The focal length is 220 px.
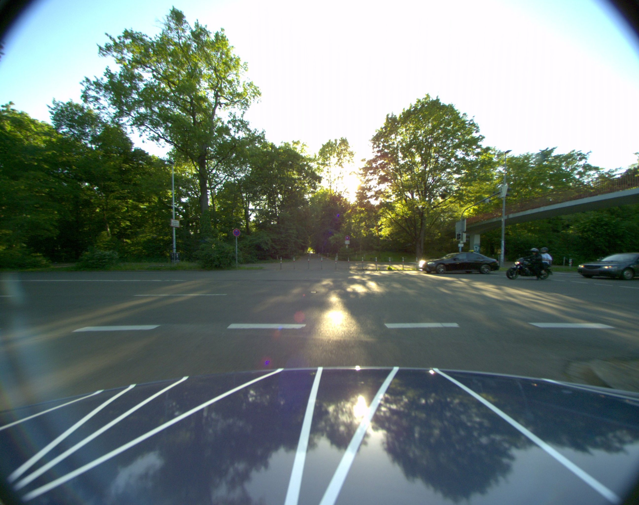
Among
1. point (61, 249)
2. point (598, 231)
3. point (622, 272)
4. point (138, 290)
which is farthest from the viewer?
point (61, 249)

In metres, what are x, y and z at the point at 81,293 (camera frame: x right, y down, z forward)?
(-8.79, 1.40, 8.26)

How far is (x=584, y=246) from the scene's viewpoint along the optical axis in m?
22.8

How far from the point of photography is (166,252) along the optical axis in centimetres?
2677

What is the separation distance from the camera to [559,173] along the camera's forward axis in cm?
3000

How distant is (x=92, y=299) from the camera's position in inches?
291

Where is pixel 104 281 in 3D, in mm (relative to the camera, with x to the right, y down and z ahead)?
(-10179, 1268, 10569)

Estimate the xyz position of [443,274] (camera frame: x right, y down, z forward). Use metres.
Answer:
(7.88, 1.21, 14.34)

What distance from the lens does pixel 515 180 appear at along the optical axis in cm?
3318

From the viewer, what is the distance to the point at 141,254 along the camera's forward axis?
1013 inches

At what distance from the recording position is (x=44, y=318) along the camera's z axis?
17.9ft

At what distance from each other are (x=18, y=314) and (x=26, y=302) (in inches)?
67.4

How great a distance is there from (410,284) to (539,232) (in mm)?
36713

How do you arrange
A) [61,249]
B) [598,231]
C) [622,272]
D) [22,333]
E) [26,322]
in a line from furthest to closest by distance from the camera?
[61,249] > [598,231] > [622,272] > [26,322] > [22,333]

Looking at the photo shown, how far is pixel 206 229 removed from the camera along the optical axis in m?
24.2

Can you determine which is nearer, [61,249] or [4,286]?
[4,286]

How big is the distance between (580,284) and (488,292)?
564 centimetres

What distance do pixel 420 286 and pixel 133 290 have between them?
1148cm

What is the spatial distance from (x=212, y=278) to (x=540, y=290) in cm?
1496

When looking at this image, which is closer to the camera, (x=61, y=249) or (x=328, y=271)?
(x=328, y=271)

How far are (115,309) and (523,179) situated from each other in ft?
148

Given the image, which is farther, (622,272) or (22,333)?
(622,272)

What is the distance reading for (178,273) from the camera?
16056 mm
